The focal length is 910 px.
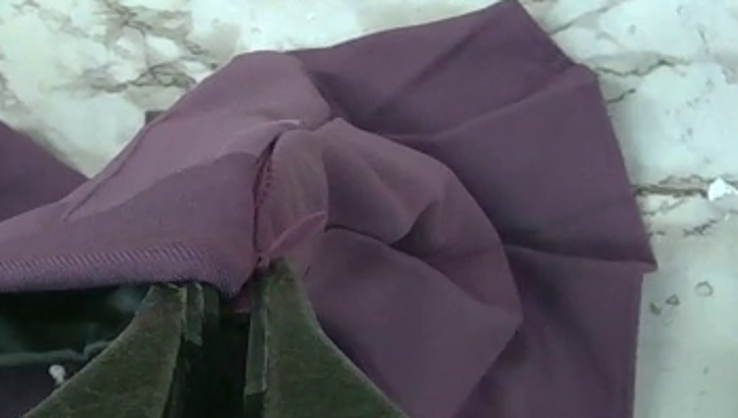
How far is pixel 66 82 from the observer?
18.37 inches

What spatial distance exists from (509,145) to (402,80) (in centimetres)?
5.1

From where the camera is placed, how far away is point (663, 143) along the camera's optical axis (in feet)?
1.18

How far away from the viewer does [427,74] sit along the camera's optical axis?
364 millimetres

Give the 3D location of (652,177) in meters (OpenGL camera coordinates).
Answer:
(0.108, 0.013, -0.362)

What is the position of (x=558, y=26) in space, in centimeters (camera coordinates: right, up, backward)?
(7.6, 7.5, -37.6)

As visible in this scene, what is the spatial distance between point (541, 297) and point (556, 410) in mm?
41

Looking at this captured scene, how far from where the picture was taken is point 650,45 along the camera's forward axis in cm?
36.3

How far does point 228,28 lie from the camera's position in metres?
0.43

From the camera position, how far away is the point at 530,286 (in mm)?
347

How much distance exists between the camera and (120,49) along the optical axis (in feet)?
1.49

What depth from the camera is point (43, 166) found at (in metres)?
0.43

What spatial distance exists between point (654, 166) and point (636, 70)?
0.04 metres
